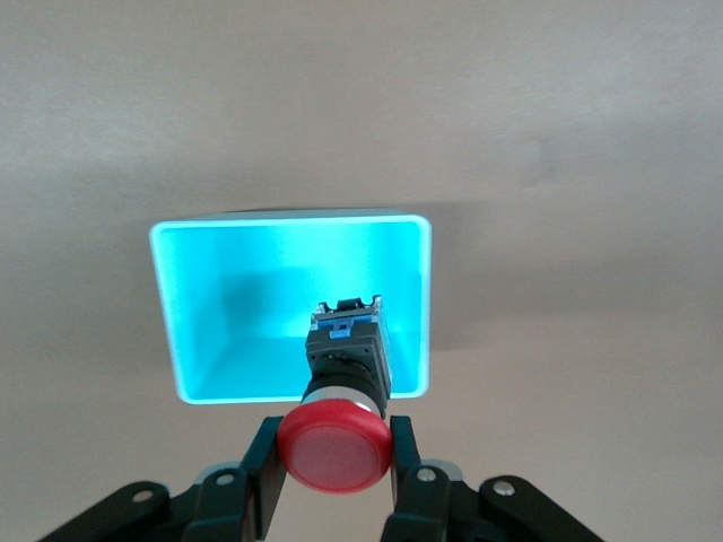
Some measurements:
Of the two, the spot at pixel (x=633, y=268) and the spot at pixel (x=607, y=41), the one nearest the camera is the spot at pixel (x=607, y=41).
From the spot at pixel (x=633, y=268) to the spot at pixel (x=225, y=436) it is 331 millimeters.
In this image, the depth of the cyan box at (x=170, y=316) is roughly 238 millimeters.
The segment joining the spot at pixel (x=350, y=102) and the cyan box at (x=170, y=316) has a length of 166 millimeters.
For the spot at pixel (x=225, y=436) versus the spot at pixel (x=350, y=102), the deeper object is the spot at pixel (x=225, y=436).
